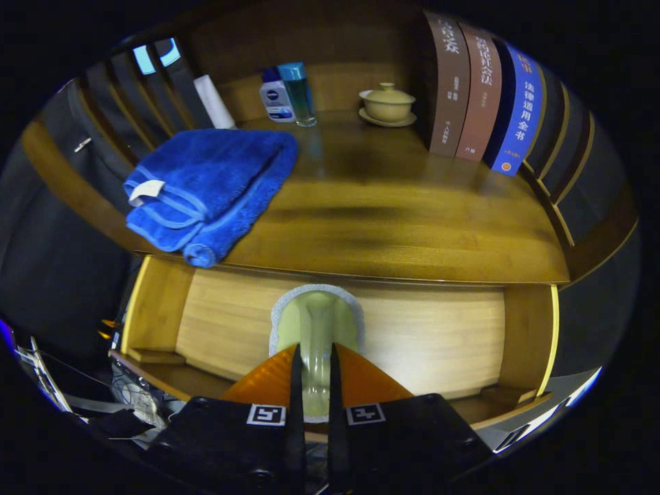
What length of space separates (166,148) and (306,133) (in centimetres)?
21.1

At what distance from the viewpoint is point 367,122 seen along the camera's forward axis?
1.043 ft

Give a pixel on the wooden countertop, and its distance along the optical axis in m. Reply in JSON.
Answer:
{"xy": [394, 220], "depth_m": 0.206}

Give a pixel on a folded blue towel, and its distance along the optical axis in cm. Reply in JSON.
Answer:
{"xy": [209, 185], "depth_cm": 18.1}

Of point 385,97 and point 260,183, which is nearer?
point 260,183

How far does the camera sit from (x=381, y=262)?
185 millimetres

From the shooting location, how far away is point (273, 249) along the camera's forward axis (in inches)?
8.01

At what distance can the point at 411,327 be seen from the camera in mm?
234

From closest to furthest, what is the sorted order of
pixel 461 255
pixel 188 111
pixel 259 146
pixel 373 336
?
pixel 461 255, pixel 259 146, pixel 373 336, pixel 188 111

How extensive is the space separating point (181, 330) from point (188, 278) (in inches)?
3.84

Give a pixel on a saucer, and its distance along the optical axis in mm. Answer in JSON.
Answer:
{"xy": [388, 122], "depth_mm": 286}

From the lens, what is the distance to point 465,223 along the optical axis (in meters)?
0.195

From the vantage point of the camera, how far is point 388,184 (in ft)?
0.762

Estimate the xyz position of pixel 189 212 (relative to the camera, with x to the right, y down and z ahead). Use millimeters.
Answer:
(-133, -41, 183)

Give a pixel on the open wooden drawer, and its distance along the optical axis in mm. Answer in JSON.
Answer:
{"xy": [430, 338], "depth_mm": 224}

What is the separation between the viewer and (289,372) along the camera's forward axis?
9.3cm

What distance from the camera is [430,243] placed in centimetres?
18.8

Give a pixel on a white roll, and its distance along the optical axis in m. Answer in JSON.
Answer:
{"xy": [214, 102], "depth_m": 0.266}

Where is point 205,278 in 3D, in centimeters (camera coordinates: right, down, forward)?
(-19.4, 5.4, 31.1)

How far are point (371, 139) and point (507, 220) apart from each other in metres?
0.216

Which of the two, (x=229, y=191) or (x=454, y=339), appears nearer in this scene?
(x=229, y=191)

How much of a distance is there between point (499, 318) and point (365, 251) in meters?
0.221
